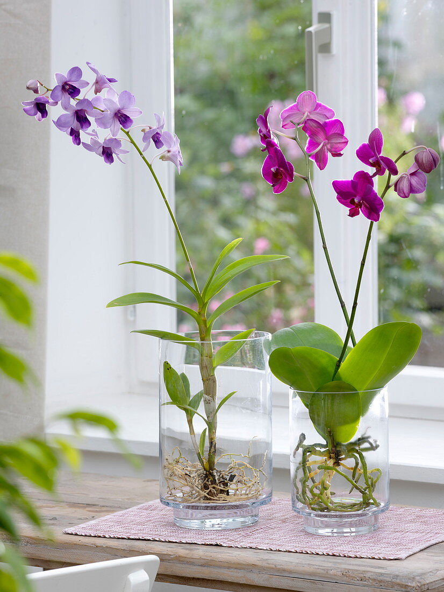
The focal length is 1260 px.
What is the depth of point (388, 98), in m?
2.153
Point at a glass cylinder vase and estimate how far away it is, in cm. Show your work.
Location: (214, 430)
Endpoints: (214, 527), (216, 332)
Span in the image = √((216 − 214)² + (527 − 332)²) = 195 px
Physical span ≈ 25.5 cm
Depth = focal length × physical span / span in the image = 1260 × 25.5 / 195 = 164.8 cm
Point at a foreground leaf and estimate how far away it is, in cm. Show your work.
Location: (379, 357)
Endpoints: (353, 384), (413, 323)
Span in the image = √((413 − 353)² + (384 − 323)²) = 86 px
Physical span ≈ 10.7 cm
Depth = focal length × physical span / span in the image = 1260 × 10.7 / 86 = 156.8 cm
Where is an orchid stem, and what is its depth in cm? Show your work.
Location: (323, 237)
Endpoints: (296, 134), (353, 344)
Span in the image = √((353 − 296)² + (344 − 134)²) = 218 px
Physical span ≈ 27.1 cm
Depth = focal length × physical span / span in the image = 1260 × 27.1 / 218 = 156.6 cm
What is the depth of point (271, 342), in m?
1.678
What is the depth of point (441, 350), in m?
2.154
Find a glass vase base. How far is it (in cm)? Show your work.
Location: (215, 519)
Endpoints: (173, 519), (258, 518)
Span in the image = √((258 − 173)² + (519 − 518)²) = 85 px
Physical span ≈ 11.1 cm
Depth = focal length × physical span / span in the image = 1260 × 11.1 / 85 = 164.5 cm
